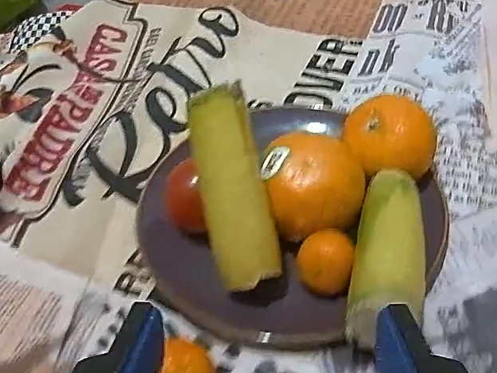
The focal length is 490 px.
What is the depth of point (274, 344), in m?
0.25
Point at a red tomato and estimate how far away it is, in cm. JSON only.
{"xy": [185, 210], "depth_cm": 28.9}
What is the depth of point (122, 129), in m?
0.40
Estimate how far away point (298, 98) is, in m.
0.42
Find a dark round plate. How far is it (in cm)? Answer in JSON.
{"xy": [282, 314], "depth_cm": 26.0}
